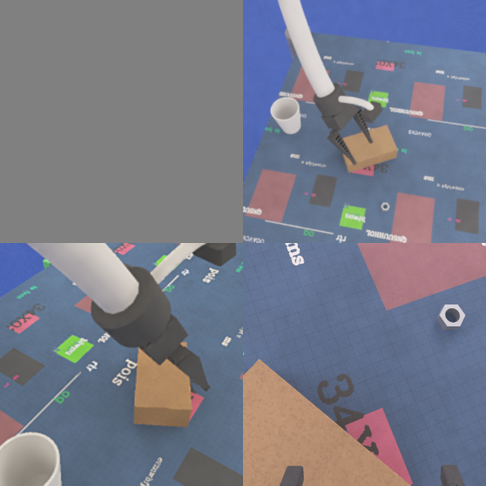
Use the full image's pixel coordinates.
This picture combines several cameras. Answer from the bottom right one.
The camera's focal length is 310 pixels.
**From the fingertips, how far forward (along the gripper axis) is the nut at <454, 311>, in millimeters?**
Around 128 millimeters

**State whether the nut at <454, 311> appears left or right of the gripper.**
Right

